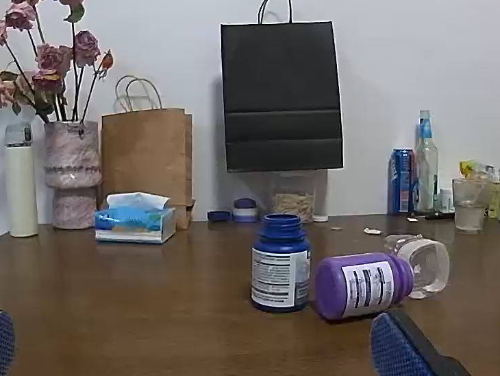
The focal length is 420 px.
Input: Which side of centre would the tissue box at (134, 219) appear on in a copy of this photo wrongly mirrored left-to-right twice, left or right?
Output: left
Input: After a horizontal flip of the image, would the blue bottle at (281, 264) sit on the left side of the purple bottle at (362, 285)?
Output: no
Input: Is the tissue box at (134, 219)'s pixel x-coordinate greater than half the image width?
Output: no
Input: A guess about which side of the blue bottle at (281, 264) the purple bottle at (362, 285) is on turned out incorrect. Which side was guessed, right or left?
Output: left
